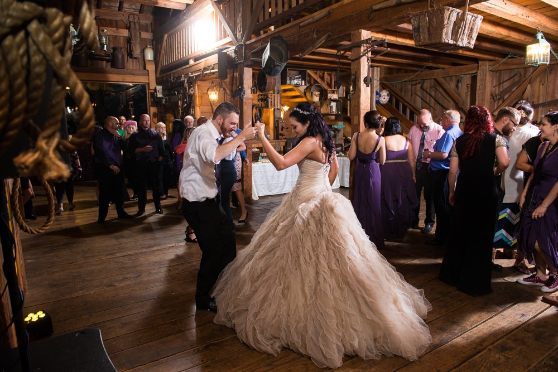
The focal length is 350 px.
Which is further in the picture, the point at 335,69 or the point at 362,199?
the point at 335,69

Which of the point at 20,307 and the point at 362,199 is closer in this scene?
the point at 20,307

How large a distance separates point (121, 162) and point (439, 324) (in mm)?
5074

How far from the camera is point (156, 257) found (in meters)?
4.03

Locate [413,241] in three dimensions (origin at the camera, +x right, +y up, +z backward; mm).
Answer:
(1758, -724, -4613)

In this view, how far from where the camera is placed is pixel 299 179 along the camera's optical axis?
287 cm

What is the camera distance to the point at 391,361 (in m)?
2.16

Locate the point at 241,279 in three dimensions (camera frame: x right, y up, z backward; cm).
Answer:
(-27, -67, -254)

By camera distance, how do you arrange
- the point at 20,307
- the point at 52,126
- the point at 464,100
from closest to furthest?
the point at 52,126
the point at 20,307
the point at 464,100

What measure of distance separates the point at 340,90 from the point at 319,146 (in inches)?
346

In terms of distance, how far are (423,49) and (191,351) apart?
7569 mm

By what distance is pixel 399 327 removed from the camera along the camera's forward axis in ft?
7.23

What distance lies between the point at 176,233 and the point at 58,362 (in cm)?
370

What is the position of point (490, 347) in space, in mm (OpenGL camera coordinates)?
(1381, -1055, -2297)

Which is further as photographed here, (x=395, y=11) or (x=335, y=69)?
(x=335, y=69)

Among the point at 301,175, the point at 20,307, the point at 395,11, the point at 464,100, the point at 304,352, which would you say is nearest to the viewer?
the point at 20,307

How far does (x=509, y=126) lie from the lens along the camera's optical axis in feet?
12.1

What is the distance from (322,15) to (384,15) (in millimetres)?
1070

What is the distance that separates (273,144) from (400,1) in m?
5.77

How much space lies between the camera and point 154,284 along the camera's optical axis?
3324 millimetres

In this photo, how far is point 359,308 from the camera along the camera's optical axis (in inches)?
87.7

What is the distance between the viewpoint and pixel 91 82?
10.1m

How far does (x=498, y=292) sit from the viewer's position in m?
3.11
